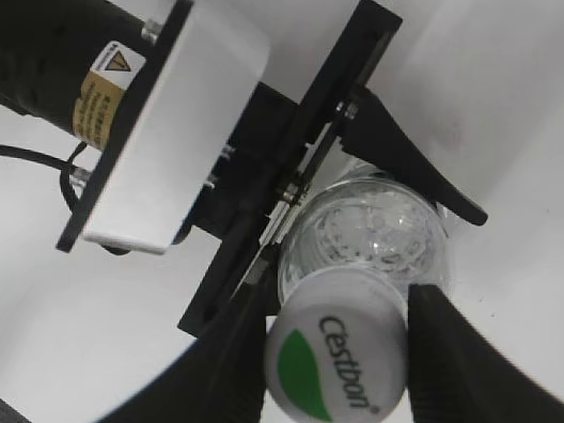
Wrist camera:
The TCP must translate sideways to align with the white cap at column 337, row 365, by 0.1 centimetres to the left.
